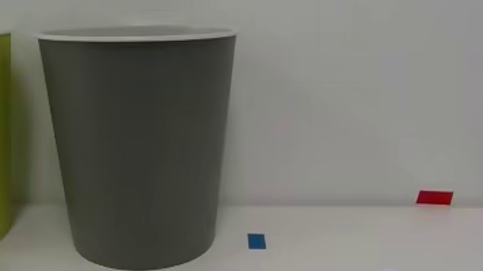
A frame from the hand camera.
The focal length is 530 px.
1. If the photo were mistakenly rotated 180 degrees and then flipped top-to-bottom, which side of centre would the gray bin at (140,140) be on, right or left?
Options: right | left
right
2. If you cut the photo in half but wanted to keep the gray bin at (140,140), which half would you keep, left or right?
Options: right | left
left
